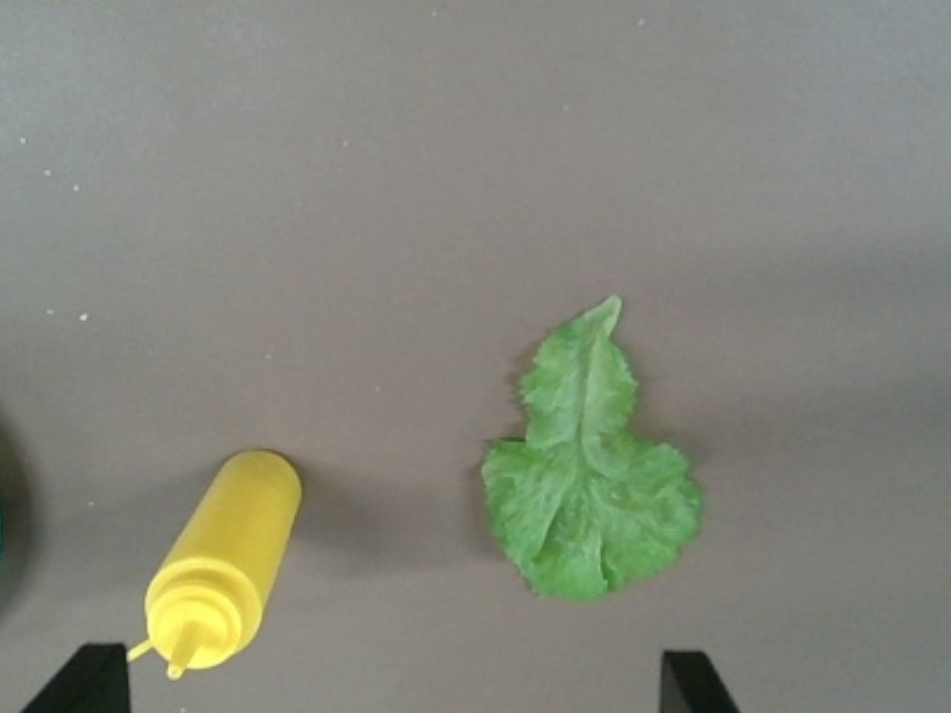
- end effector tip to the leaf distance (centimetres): 34.2
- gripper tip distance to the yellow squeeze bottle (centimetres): 21.7
